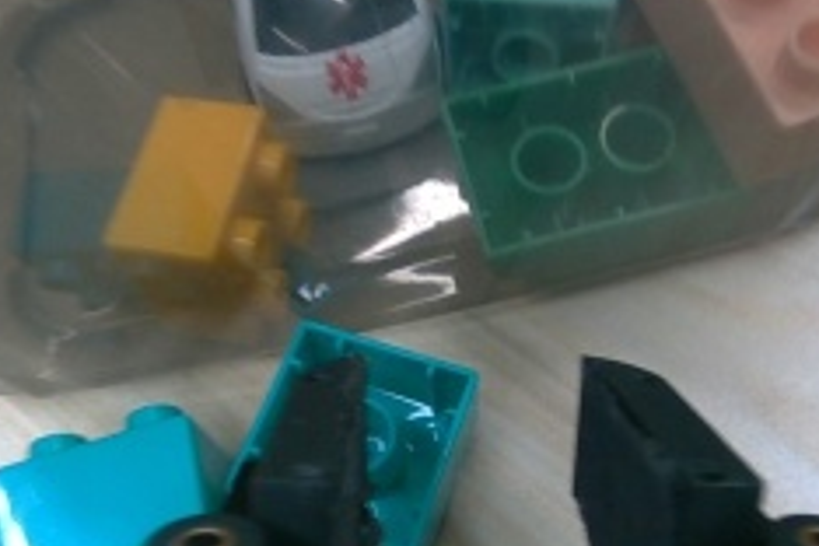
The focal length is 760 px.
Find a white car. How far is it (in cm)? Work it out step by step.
Position in the image: (334, 26)
Edges: (243, 56), (431, 32)
Size in pixels = sqrt((431 - 243)**2 + (56 - 32)**2) = 190 px
Real size ~ 3.8 cm
Depth = focal length * real size / size in pixels = 760 * 3.8 / 190 = 15.2 cm
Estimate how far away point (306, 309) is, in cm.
14.7
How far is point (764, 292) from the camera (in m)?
0.15
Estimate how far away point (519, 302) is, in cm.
15.4
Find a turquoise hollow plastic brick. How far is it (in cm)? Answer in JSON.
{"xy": [92, 495], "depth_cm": 11.2}
